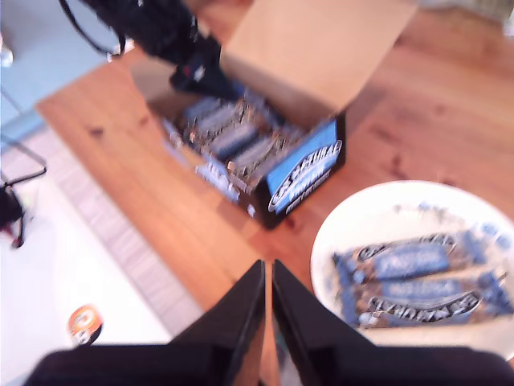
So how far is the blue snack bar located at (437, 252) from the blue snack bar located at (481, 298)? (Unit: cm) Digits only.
5.2
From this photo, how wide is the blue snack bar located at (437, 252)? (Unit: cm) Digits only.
3.8
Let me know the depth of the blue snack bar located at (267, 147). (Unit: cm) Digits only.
48.8
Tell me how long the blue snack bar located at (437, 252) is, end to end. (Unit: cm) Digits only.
13.6
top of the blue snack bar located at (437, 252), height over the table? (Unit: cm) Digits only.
3.2
